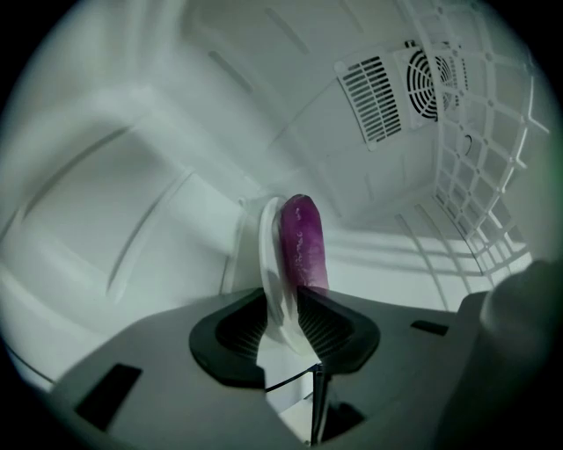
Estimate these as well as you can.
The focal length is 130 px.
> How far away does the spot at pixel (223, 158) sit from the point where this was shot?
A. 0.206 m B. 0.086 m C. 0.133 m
C
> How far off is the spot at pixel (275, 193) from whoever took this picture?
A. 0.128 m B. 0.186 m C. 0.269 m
B
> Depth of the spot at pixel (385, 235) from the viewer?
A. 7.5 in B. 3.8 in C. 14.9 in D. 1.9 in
A
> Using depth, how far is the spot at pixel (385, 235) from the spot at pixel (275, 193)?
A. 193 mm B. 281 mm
A
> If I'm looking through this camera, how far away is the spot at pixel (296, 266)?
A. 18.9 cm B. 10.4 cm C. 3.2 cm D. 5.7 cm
B
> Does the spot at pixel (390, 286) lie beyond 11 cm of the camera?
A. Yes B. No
A
